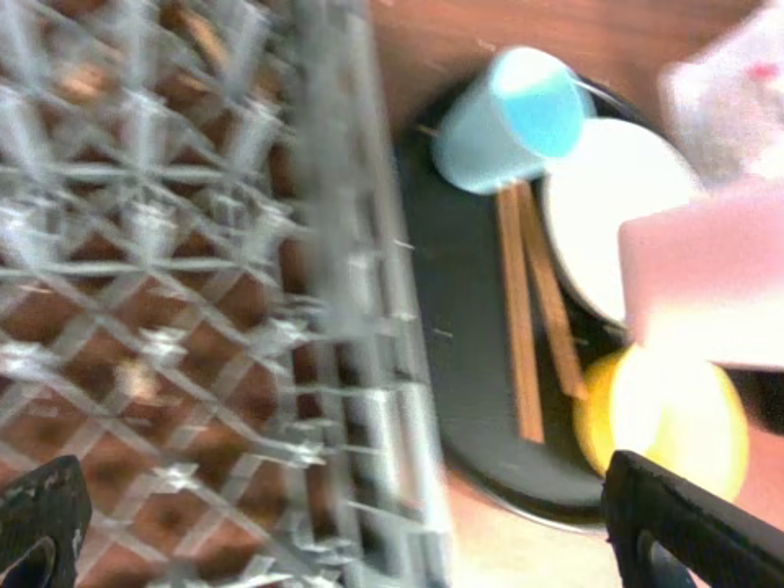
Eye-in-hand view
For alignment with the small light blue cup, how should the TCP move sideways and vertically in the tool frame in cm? 13.0 cm to the right, then 3.5 cm up
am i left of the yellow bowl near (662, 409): Yes
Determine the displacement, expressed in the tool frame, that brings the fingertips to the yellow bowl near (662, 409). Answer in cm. 25.2 cm to the right, then 19.7 cm down, then 27.0 cm forward
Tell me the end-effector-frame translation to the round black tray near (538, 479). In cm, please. 13.5 cm to the right, then 21.1 cm down, then 21.0 cm forward
